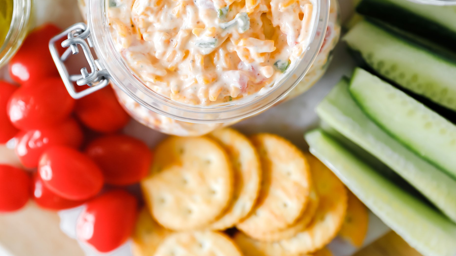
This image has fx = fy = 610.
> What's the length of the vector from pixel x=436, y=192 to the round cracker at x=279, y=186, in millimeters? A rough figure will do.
around 74 millimetres
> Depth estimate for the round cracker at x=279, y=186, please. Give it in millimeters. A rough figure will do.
around 306 millimetres
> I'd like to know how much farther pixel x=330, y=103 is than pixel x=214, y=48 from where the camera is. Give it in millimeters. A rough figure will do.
around 61 millimetres
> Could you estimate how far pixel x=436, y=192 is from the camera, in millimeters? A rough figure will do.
around 292 millimetres
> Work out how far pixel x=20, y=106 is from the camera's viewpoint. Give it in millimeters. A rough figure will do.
around 301 millimetres
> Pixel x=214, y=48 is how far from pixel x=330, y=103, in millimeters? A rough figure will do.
around 91 millimetres
